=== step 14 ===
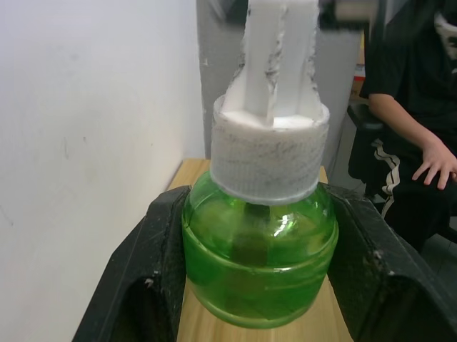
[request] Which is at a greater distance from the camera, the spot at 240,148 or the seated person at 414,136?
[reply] the seated person at 414,136
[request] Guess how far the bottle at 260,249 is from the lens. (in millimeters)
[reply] about 64 mm
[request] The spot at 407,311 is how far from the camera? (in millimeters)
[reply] about 57 mm
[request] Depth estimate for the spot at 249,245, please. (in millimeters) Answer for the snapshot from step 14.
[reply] about 65 mm
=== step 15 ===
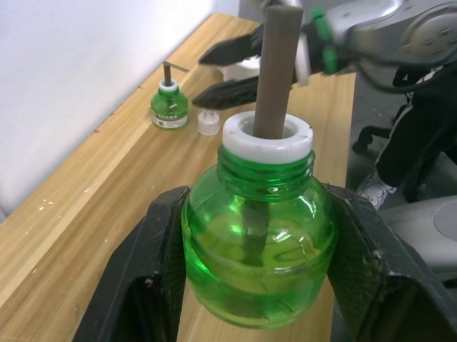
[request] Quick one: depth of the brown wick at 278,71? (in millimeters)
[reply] about 62 mm
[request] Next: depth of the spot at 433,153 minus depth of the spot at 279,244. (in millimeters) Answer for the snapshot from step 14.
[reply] about 779 mm
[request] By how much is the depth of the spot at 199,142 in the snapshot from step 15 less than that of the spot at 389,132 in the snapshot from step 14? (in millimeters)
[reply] 594 mm
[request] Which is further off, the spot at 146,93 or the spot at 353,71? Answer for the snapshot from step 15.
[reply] the spot at 146,93
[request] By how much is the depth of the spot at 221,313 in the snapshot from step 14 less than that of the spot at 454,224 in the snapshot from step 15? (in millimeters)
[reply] 237 mm
